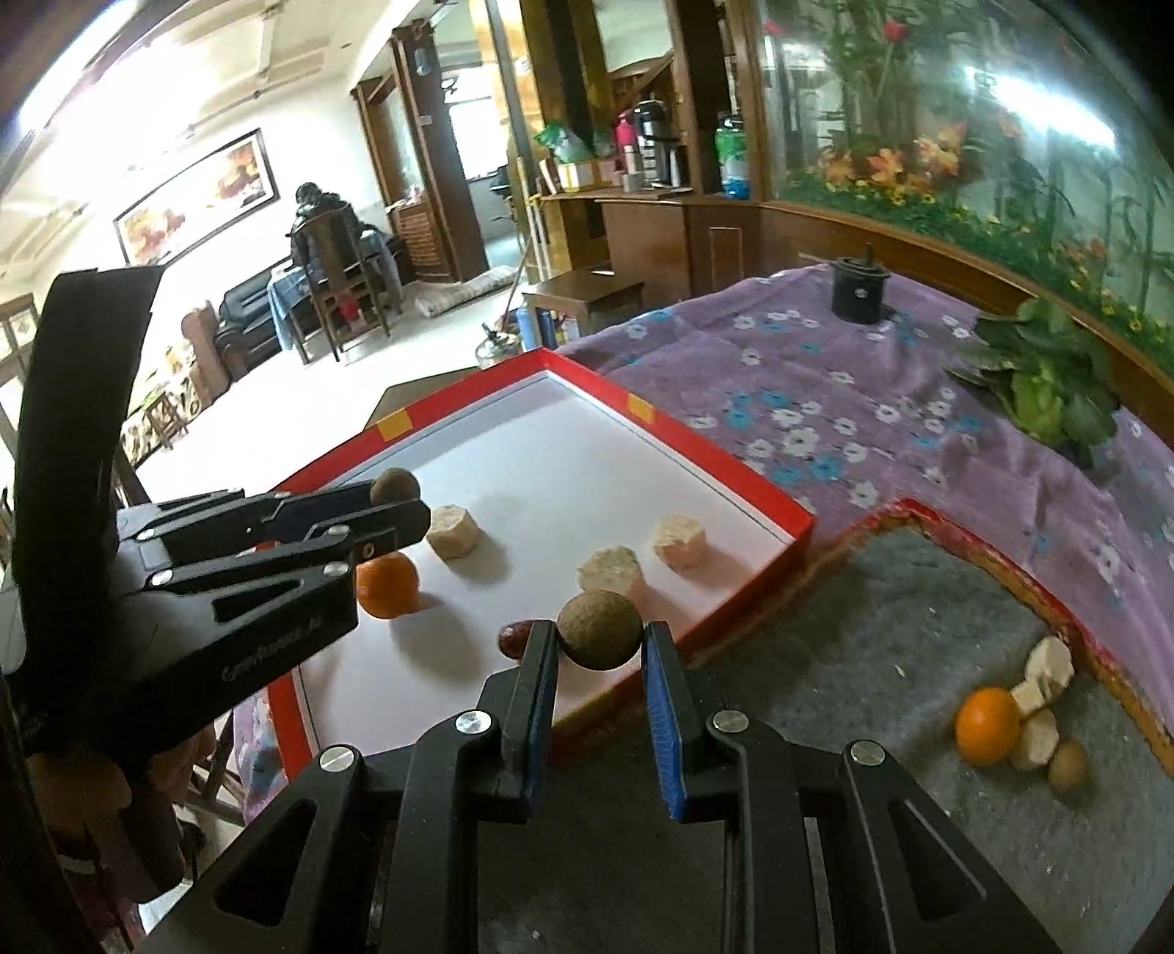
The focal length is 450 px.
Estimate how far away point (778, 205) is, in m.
1.039
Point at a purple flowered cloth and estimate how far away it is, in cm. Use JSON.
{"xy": [853, 419], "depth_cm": 28.0}
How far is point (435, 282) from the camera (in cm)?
338.6
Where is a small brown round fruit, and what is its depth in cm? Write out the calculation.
Position in the image: (601, 627)
Opposite edges: (561, 639), (641, 620)
Size in pixels = √((641 − 561)² + (639 − 620)²) = 82 px
Real size ≈ 2.2 cm
Distance from the camera = focal length × real size / size in pixels = 450 × 2.2 / 82 = 12.1 cm
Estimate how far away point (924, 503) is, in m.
0.211
